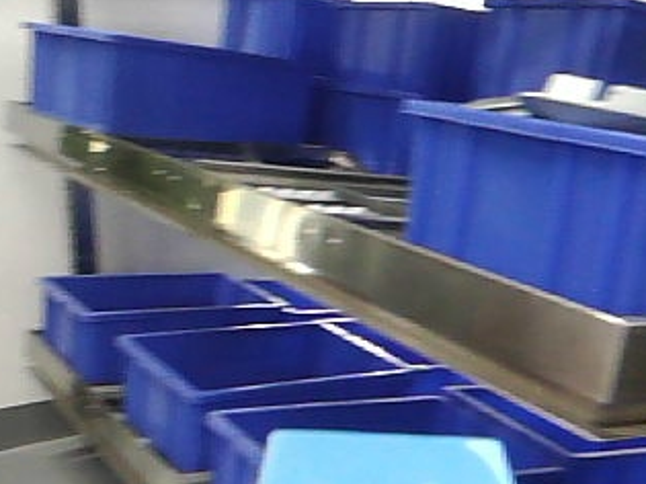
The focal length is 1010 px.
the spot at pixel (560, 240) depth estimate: 92 cm
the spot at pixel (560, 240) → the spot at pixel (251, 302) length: 143 cm
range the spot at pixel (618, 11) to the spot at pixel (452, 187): 50 cm
